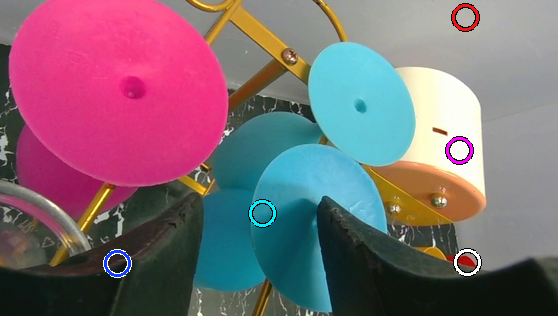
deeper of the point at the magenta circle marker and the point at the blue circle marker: The point at the magenta circle marker.
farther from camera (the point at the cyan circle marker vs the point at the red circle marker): The point at the red circle marker.
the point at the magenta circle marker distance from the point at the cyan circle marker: 39.5 cm.
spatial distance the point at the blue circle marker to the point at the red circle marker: 51.4 cm.
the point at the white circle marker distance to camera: 57.8 cm.
